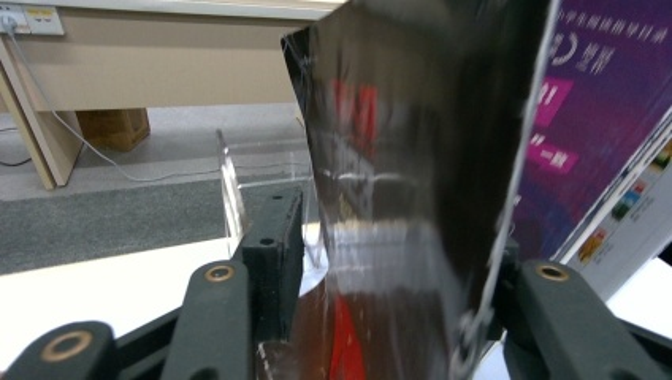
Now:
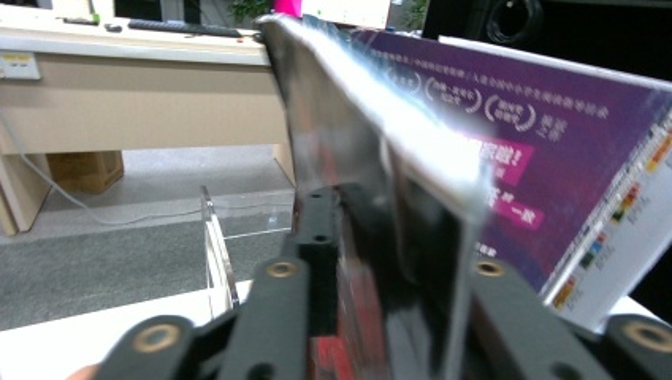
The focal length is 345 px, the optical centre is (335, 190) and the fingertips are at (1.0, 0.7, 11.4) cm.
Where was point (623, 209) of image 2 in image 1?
[669, 156]
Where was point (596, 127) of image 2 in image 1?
[649, 54]
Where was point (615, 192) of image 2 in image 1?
[665, 128]
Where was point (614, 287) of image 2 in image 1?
[648, 241]
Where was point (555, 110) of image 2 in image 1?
[602, 36]
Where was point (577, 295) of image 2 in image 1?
[606, 249]
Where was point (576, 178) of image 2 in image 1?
[618, 114]
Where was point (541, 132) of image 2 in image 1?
[581, 64]
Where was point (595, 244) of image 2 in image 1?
[632, 194]
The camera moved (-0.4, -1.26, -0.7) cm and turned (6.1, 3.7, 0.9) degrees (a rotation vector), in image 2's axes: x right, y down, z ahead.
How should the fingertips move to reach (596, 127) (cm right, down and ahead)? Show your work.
Same point in image 1: (649, 54)
Lens distortion: small
Corrected for the turn = (649, 54) rotated by (-6.1, -3.7, -0.9) degrees = (599, 96)
Shift in y = 96 - 127 = -31 px
Pixels from centre = 96 - 190 = -94 px
Depth = (focal length * move down - pixels from centre * move ahead) / shift = (345 * (-1.26) - (-94) * (-0.7)) / (-31) = (-434.7 - 65.8) / (-31) = -500.5 / (-31) = 16.1 cm
Right of the camera = (x - centre x) * depth / focal length = (596 - 335) * 16.1 / 345 = 12.2 cm
Down from the camera = (y - centre y) * depth / focal length = (127 - 190) * 16.1 / 345 = -2.9 cm
Offset = (right, down, depth) - fingertips = (12.2, -2.9, 16.1) - (1.0, 0.7, 11.4) = (11.2, -3.6, 4.7) cm
Between the fingers? no
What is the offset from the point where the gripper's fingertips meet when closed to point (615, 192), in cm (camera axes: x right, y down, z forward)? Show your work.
Same point in image 1: (665, 128)
Lens distortion: small
Corrected for the turn = (665, 128) rotated by (-6.1, -3.7, -0.9) degrees = (620, 163)
Shift in y = 163 - 192 = -29 px
Pixels from centre = 163 - 190 = -27 px
Depth = (focal length * move down - pixels from centre * move ahead) / shift = (345 * (-1.26) - (-27) * (-0.7)) / (-29) = (-434.7 - 18.9) / (-29) = -453.6 / (-29) = 15.6 cm
Right of the camera ≈ 12.8 cm
Down from the camera ≈ 0.1 cm
Offset = (right, down, depth) - fingertips = (12.8, 0.1, 15.6) - (1.0, 0.7, 11.4) = (11.8, -0.6, 4.2) cm
Between the fingers? no
